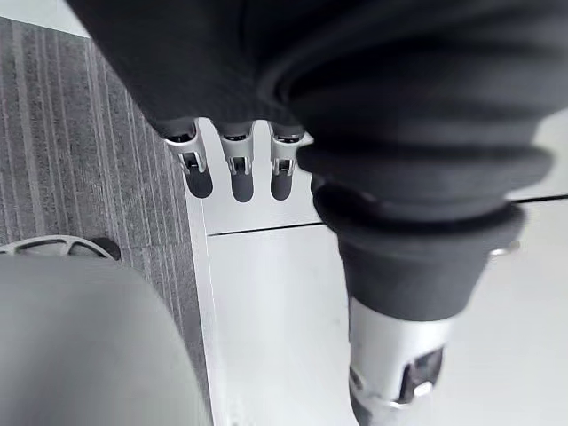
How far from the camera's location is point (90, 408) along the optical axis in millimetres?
96

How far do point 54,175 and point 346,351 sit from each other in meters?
0.537

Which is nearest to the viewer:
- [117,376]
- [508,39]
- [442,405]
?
[508,39]

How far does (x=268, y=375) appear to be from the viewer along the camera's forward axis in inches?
20.39

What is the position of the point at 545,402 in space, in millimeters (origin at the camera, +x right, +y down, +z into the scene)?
(184, 136, 191)

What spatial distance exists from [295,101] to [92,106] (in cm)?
57.7

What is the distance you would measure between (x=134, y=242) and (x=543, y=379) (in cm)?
59.2

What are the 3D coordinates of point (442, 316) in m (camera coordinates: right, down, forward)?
(0.037, 0.025, 0.067)

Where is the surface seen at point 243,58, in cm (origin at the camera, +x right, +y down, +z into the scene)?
(-1.1, -3.5, 6.1)

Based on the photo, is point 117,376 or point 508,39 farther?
point 117,376

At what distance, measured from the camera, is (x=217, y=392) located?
0.664 m

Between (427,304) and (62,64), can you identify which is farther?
(62,64)

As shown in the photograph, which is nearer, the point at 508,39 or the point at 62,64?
the point at 508,39

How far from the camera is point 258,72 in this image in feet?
0.206

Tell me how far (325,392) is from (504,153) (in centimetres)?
44.5

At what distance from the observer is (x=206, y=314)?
0.601 metres

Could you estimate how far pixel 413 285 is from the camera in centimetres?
6.1

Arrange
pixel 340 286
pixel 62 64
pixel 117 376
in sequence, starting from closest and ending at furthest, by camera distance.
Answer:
1. pixel 117 376
2. pixel 340 286
3. pixel 62 64

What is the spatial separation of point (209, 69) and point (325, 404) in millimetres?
474

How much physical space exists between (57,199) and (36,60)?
0.226 m

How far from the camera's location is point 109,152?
0.498 metres

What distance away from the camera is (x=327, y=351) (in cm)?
38.4

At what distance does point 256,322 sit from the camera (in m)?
0.522
